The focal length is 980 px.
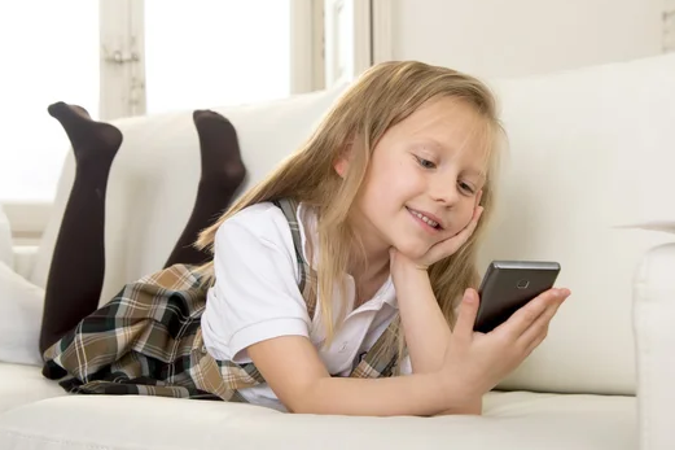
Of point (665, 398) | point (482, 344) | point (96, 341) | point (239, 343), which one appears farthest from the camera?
point (96, 341)

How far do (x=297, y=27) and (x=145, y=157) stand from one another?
7.36 ft

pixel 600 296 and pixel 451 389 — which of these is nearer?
pixel 451 389

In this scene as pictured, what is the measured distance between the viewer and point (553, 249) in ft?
4.77

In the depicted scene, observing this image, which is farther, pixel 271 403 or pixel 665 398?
pixel 271 403

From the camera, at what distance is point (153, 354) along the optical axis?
1697mm

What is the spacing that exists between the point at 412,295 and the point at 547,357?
0.23 m

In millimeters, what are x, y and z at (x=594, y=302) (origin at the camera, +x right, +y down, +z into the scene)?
(368, 112, 1408)

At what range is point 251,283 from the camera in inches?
51.9

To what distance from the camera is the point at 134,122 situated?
224 centimetres

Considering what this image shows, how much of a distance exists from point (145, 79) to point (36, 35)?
0.43 metres

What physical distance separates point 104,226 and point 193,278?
0.40 m

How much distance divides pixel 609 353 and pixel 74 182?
1.18 metres

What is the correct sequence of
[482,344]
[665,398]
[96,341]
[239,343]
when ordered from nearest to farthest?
[665,398]
[482,344]
[239,343]
[96,341]

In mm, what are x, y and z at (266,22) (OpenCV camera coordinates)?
(-303, -859, 4174)

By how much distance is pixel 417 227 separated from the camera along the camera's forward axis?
1.35 meters

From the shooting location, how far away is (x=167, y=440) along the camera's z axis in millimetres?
1066

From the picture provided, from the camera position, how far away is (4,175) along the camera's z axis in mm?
3581

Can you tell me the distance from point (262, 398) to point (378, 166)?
0.38 meters

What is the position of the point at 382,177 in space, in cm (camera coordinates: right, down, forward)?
(6, -7, 138)

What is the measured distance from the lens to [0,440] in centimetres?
124

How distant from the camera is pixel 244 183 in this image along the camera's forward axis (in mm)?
1960

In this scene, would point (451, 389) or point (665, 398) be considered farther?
point (451, 389)
